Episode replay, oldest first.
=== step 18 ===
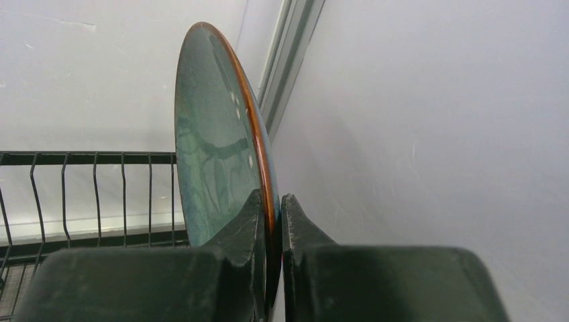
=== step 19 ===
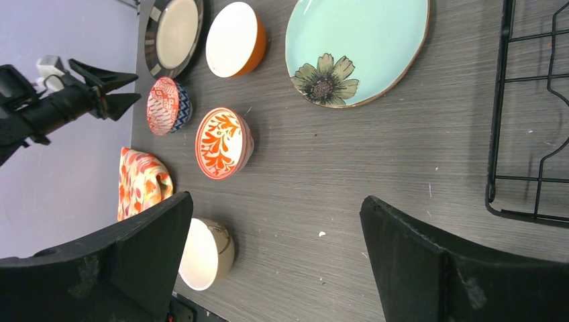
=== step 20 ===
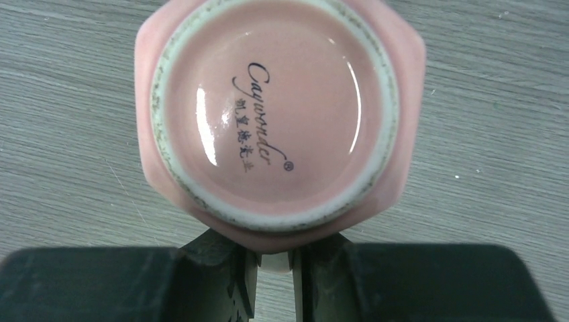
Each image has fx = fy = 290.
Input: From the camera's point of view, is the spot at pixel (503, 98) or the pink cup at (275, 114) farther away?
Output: The spot at pixel (503, 98)
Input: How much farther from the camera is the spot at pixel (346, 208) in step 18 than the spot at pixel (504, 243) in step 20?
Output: 9 cm
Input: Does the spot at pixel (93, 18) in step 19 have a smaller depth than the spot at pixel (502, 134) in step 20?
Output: No
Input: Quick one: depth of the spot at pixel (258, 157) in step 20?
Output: 7 cm
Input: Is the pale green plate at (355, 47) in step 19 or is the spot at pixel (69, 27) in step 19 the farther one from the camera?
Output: The spot at pixel (69, 27) in step 19
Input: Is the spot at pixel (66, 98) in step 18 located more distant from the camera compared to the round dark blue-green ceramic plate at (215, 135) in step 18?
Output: Yes
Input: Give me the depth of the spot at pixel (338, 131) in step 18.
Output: 27 cm
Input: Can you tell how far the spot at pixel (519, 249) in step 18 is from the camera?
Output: 14 cm
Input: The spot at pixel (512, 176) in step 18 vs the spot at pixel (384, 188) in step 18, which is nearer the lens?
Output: The spot at pixel (512, 176) in step 18
